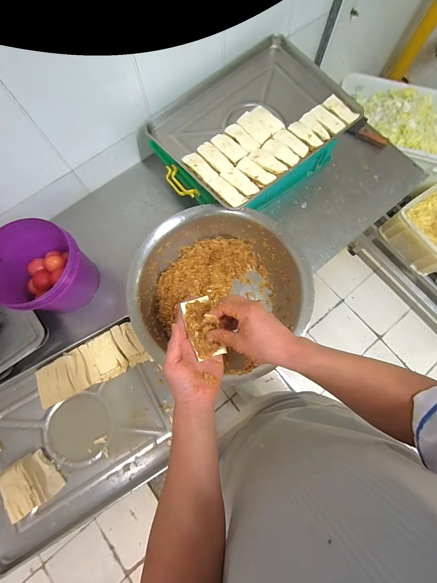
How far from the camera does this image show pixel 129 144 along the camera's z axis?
32.42 inches

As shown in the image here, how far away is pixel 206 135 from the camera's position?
77.8 centimetres

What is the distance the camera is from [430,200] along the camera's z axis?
1.370 meters

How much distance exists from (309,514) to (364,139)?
1.145 metres

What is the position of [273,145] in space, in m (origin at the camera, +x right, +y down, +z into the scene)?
(0.164, -0.434, 0.737)

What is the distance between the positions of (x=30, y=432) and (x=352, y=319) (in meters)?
1.617

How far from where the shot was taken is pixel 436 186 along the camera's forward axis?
136.0cm

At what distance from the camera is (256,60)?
0.811 m

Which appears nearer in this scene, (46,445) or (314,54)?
(46,445)

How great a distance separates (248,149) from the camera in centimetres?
74.0

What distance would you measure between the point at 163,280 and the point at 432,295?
1614 mm

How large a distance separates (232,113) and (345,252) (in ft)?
4.008

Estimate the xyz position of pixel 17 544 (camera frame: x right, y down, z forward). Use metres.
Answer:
(-0.502, 0.629, 0.617)

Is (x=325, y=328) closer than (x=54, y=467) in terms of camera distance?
No

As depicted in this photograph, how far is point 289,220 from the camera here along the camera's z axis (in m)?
0.850

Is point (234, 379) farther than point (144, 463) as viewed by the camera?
No

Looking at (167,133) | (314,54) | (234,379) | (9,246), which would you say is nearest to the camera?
(234,379)

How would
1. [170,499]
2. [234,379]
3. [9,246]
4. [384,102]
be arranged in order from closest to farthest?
1. [170,499]
2. [234,379]
3. [9,246]
4. [384,102]

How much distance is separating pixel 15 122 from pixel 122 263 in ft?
1.412

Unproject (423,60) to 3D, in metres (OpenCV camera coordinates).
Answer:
(1.185, -1.332, 1.432)

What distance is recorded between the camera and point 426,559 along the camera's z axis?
0.575 ft

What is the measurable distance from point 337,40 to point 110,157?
1.113 m

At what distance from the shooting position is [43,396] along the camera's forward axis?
0.663m
